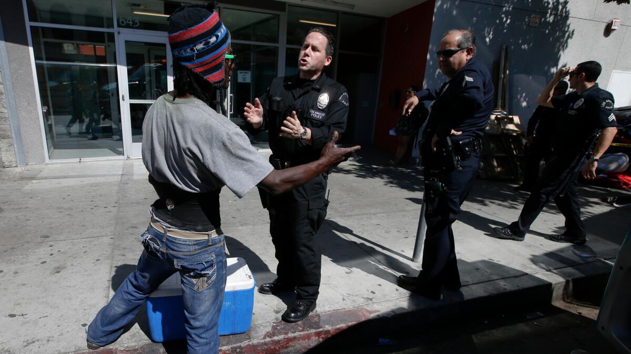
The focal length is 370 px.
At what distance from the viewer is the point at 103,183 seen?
19.4ft

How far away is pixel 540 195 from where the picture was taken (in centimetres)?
431

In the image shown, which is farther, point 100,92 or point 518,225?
point 100,92

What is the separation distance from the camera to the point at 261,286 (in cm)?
309

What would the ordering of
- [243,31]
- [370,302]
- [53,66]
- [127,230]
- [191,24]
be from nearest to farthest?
[191,24] < [370,302] < [127,230] < [53,66] < [243,31]

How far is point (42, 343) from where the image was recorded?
2.37m

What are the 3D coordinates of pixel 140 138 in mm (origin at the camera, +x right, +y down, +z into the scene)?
(-3705, -817, 7898)

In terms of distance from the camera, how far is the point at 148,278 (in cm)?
208

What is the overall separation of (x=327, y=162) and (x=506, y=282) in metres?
2.69

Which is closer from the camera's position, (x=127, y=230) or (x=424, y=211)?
(x=424, y=211)

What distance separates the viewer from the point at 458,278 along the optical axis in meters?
3.34

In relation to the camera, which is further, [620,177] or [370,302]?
[620,177]

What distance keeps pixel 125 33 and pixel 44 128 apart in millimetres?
2308

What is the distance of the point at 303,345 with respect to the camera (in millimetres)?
2689

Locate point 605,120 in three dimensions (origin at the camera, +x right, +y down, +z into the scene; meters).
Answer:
(3.08, -0.61, 3.97)

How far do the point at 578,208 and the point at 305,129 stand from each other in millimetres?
3794

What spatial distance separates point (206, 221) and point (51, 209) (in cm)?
390

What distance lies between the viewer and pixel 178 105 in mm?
1689

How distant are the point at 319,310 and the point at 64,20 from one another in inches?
281

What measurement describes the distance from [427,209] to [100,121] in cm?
696

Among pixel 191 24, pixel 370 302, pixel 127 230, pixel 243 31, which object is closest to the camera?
pixel 191 24

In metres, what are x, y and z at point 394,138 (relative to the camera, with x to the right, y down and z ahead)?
(2.00, -0.98, 9.49)

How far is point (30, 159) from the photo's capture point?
22.3 ft
